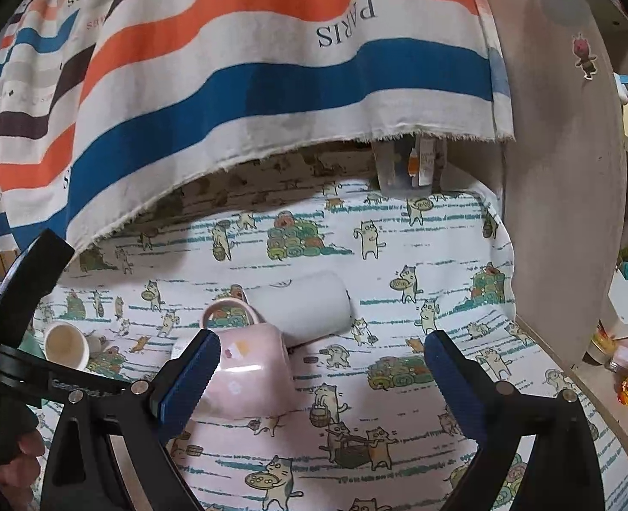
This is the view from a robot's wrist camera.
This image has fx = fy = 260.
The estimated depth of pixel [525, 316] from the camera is 264 millimetres.
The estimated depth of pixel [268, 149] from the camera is 263 millimetres.
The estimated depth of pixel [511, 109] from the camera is 216 millimetres.
